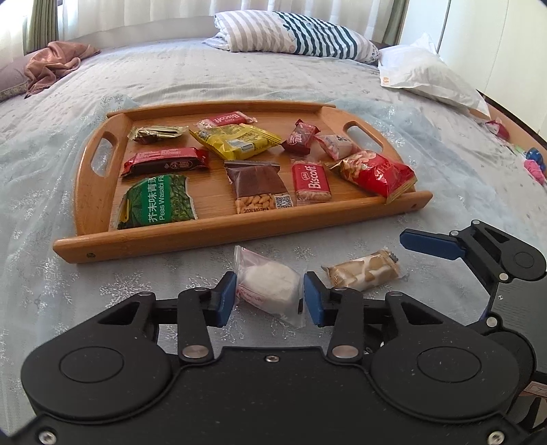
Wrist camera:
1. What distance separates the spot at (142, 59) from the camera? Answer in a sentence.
The estimated depth of the spot at (142, 59) from the camera is 71.4 cm.
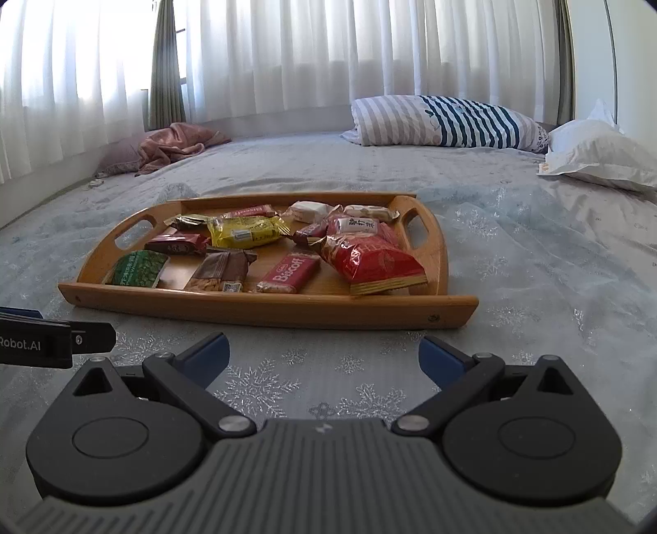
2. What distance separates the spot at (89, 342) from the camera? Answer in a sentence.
The estimated depth of the spot at (89, 342) from the camera is 12.9 cm.
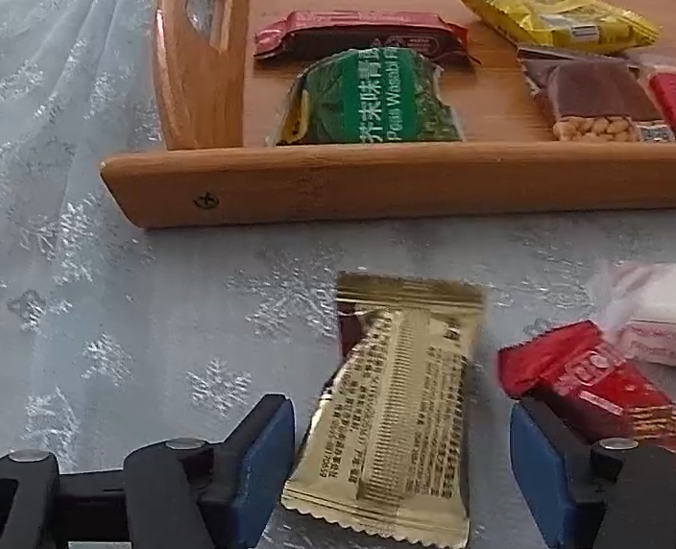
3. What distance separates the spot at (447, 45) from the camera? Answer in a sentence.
The estimated depth of the spot at (447, 45) from the camera is 28.5 cm.
